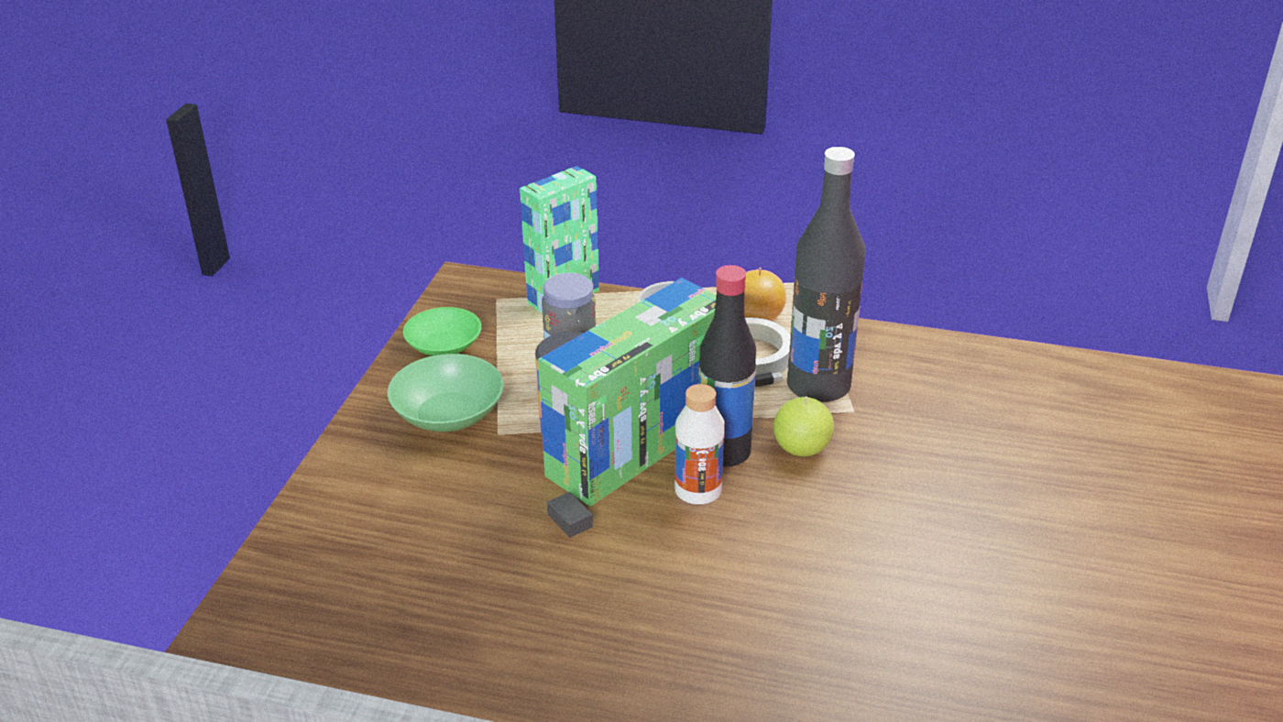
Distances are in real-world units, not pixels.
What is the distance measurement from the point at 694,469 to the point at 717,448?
3.3cm

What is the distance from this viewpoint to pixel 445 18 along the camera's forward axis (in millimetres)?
5002

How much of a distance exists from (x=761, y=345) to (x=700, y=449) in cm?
30.9

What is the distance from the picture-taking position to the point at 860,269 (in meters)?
1.470

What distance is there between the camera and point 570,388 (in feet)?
4.404

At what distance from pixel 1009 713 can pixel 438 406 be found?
0.716 m

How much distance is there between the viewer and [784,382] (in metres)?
1.590

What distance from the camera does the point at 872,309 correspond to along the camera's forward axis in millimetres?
3407

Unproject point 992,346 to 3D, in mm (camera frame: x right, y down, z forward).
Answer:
(431, -17, 1650)

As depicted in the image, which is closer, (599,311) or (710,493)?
(710,493)

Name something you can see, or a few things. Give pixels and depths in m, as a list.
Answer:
- plug (767, 378): 1.578 m
- block (570, 514): 1.377 m

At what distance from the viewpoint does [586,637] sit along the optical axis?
1.269m

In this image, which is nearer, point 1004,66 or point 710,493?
point 710,493

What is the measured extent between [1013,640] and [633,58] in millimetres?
3167

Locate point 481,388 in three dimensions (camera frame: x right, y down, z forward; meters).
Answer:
(-0.186, 0.032, 1.564)

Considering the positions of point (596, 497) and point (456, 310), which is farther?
point (456, 310)

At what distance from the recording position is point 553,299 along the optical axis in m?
1.506

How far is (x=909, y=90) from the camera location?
447.2 centimetres
